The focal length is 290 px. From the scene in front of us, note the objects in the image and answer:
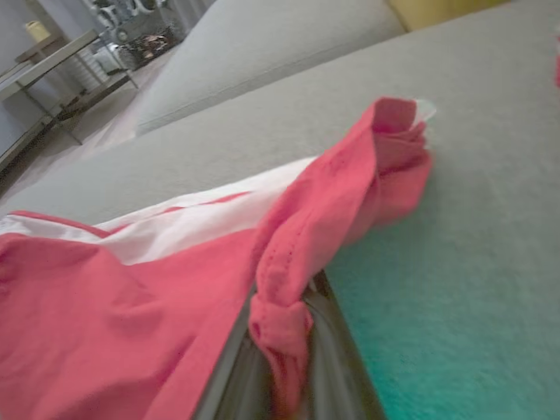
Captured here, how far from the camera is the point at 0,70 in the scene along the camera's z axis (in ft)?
7.81

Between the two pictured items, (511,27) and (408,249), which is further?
(511,27)

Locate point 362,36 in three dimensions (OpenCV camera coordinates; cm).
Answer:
(13.2, -27.7, 47.4)

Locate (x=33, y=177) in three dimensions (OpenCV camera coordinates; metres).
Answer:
(-1.617, -0.216, 1.902)

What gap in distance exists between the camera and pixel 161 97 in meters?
0.60

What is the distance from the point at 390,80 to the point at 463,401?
0.23 meters

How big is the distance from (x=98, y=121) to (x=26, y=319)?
243.7 centimetres

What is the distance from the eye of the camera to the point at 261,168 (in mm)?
217

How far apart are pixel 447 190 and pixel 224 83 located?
48.1 cm

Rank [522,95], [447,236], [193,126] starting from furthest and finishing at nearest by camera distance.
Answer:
1. [193,126]
2. [522,95]
3. [447,236]

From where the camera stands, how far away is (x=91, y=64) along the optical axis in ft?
9.62

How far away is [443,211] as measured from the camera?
5.49 inches

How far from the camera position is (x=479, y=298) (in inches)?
4.33

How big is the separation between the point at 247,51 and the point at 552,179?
536 mm

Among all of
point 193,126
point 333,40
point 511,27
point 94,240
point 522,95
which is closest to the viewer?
point 522,95

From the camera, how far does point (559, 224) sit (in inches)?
4.54

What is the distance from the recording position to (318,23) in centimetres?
51.3

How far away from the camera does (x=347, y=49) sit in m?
0.48

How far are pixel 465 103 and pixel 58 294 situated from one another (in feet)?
0.90

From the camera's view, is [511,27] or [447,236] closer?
[447,236]

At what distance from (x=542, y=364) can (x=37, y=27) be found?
356.0 centimetres

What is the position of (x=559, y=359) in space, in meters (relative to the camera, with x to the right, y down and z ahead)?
(0.097, 0.051, 0.089)

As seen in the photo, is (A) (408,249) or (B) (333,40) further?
(B) (333,40)
